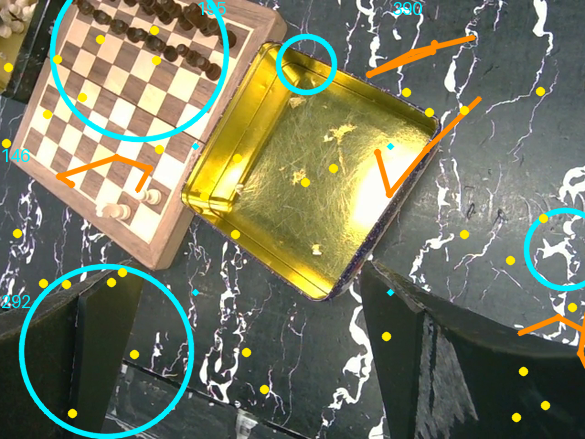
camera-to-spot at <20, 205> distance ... 52.3 cm
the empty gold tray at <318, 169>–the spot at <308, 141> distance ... 2.9 cm
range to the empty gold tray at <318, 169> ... 37.2 cm
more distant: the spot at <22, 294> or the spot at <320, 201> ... the spot at <22, 294>
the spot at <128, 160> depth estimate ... 42.7 cm
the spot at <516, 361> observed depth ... 6.0 cm
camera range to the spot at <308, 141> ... 37.7 cm
